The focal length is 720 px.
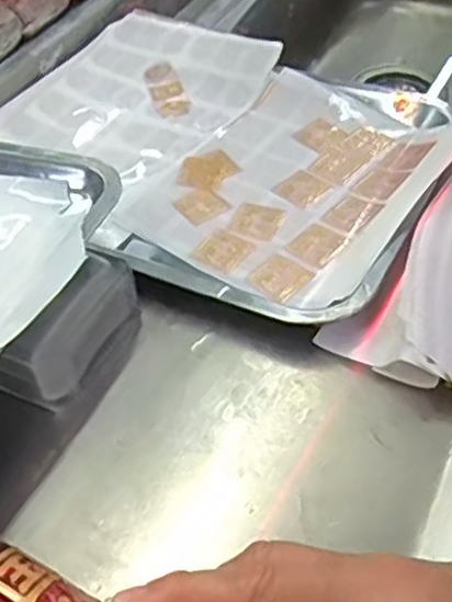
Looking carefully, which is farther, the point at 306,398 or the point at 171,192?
the point at 171,192

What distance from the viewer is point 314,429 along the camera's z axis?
0.398 meters

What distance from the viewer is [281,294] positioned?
464 millimetres

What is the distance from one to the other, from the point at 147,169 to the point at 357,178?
0.162 m

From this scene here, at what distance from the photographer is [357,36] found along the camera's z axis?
94.0 cm

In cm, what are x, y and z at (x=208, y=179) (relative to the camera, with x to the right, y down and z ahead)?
(-1.3, -9.2, 55.2)

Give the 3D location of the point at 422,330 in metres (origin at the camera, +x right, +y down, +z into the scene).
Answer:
(0.112, 0.017, 0.412)

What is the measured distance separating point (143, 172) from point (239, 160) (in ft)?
0.250

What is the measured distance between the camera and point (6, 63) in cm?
63.9

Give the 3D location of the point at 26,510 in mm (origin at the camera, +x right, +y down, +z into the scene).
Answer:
(-106, 111, 381)

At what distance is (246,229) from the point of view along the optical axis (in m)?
0.510

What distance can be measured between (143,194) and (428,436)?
0.894 ft

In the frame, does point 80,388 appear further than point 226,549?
Yes

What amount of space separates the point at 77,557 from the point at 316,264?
0.239 meters

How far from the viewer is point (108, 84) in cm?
64.7

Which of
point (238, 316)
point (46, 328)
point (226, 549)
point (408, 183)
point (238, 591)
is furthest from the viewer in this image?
point (408, 183)

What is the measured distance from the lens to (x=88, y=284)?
0.420 metres

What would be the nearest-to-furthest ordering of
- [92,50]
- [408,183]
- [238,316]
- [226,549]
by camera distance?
[226,549], [238,316], [408,183], [92,50]

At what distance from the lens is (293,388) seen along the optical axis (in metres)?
0.418

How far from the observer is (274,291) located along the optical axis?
46.6cm

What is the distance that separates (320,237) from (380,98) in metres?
0.174

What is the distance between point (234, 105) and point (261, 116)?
0.088 feet

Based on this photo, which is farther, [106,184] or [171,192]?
[171,192]
